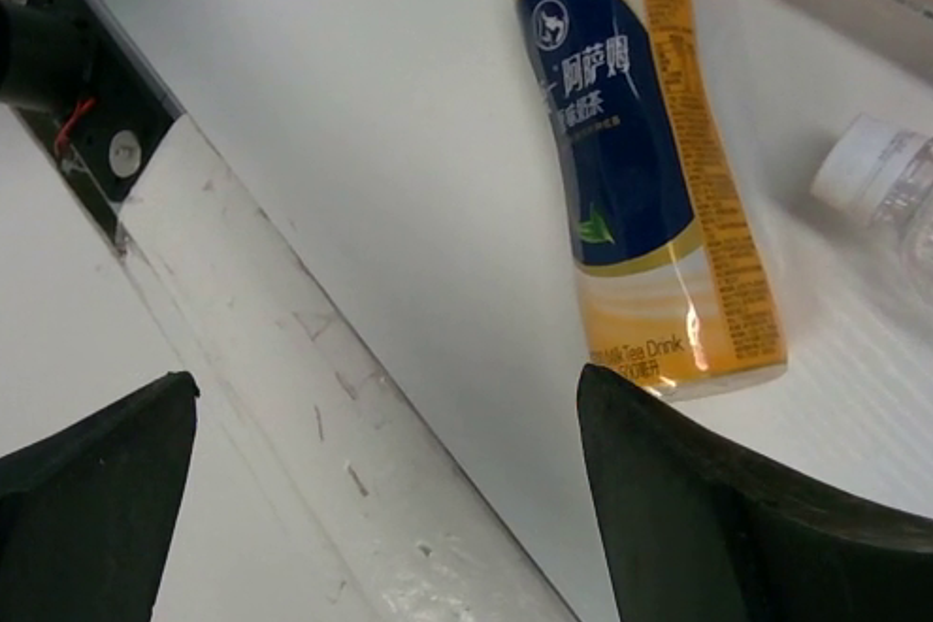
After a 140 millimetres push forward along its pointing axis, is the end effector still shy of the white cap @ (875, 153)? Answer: No.
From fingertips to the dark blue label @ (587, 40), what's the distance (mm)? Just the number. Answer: 159
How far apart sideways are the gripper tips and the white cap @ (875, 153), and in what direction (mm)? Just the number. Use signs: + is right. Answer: 144
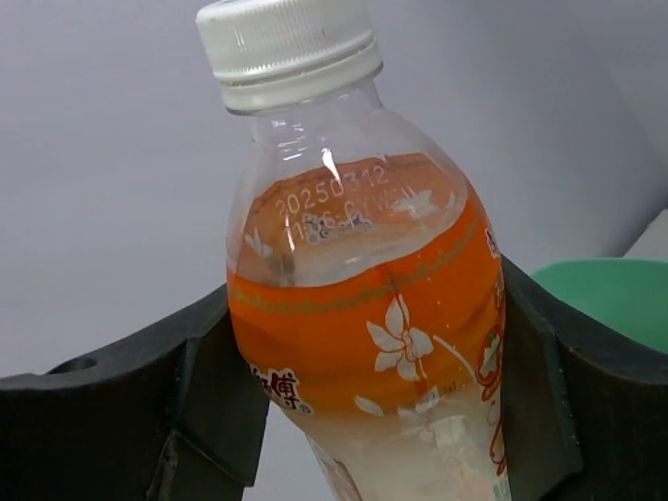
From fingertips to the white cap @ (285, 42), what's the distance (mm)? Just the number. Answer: 77
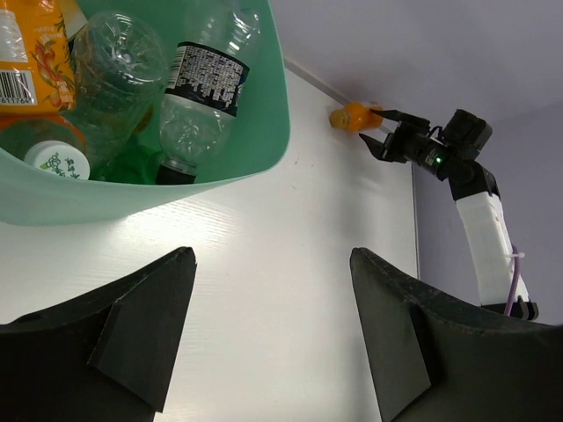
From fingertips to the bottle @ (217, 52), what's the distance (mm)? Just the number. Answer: 180
